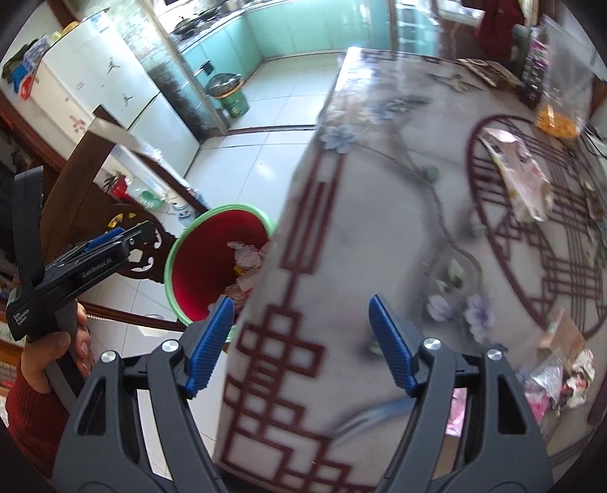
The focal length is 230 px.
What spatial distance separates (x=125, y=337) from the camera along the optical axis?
113.0 cm

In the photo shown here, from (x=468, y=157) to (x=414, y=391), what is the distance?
33.7 centimetres

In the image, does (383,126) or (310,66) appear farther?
(310,66)

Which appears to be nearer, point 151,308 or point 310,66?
point 151,308

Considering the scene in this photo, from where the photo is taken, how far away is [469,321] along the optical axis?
0.19 metres

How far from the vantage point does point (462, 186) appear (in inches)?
9.85

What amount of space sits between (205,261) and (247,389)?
1.099 ft

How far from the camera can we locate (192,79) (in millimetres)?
1145

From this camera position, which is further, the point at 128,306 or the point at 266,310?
the point at 128,306

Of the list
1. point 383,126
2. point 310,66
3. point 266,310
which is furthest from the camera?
point 310,66

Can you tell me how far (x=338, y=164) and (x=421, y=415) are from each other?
0.998 ft

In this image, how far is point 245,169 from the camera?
1407mm

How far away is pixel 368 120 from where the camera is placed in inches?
13.07

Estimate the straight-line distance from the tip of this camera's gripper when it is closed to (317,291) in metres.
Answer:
0.12

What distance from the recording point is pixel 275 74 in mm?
1918

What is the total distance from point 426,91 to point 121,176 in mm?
1877

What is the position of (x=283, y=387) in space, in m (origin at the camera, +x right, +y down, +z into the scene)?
(-0.020, 0.158, 0.209)

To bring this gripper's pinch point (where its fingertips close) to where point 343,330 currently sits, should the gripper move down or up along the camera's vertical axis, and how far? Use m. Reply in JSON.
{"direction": "down", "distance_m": 0.058}

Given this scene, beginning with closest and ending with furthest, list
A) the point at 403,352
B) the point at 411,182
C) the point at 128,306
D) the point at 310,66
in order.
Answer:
the point at 403,352 → the point at 411,182 → the point at 128,306 → the point at 310,66

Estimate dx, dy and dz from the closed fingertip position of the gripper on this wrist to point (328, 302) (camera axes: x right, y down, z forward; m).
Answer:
(0.026, 0.031, 0.108)

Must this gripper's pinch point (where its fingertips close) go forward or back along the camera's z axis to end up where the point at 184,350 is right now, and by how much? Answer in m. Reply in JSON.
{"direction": "back", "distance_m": 0.058}

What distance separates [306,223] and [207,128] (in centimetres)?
177.6

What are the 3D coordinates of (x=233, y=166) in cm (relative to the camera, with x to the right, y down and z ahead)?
(-45.6, -47.3, 145.2)

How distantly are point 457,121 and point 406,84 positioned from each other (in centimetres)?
13.7

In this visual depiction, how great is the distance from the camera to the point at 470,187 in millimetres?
246

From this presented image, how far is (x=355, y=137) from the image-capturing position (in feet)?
1.05

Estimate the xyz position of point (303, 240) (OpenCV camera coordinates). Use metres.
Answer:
(0.002, 0.003, 0.274)
